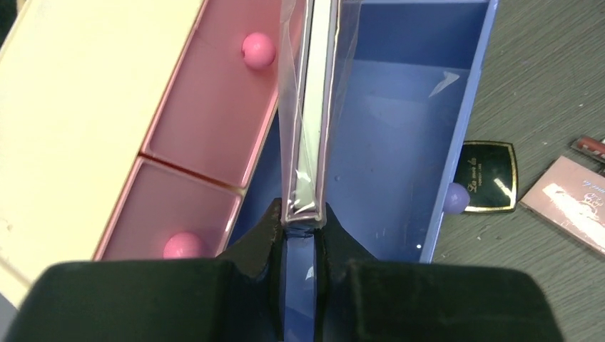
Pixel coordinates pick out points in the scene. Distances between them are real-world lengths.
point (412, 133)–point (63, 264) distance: 23.9 cm
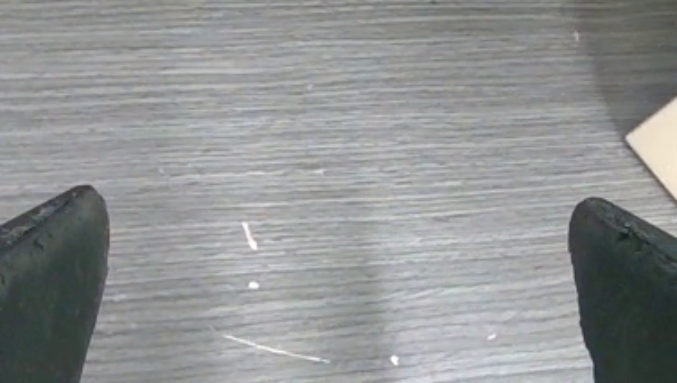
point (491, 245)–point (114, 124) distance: 14.7 cm
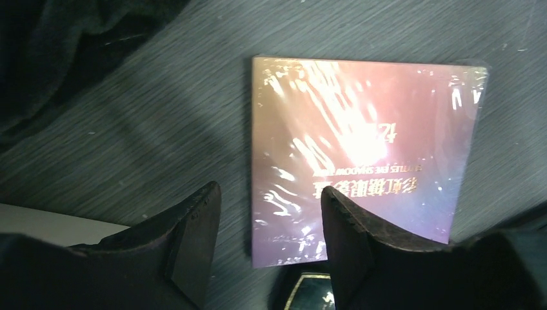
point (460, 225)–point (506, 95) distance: 11.8 cm
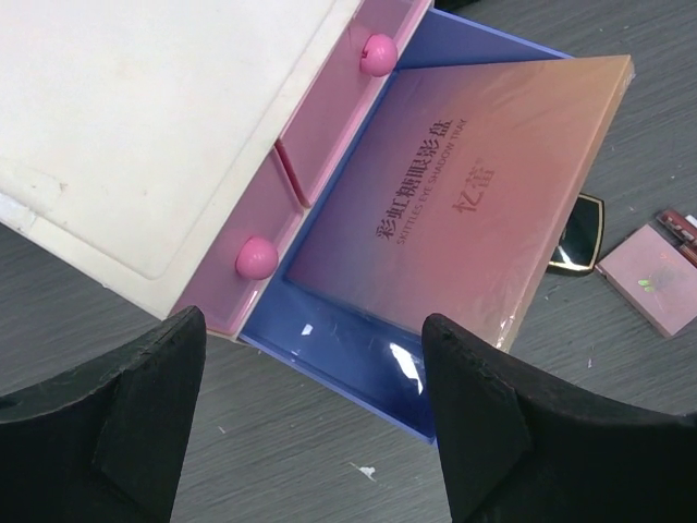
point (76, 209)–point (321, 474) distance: 28.1 cm
